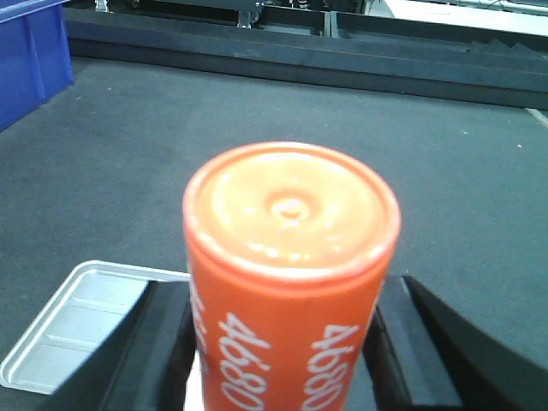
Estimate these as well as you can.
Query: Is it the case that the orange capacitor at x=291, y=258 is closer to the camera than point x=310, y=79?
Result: yes
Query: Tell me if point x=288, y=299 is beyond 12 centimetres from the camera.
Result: no
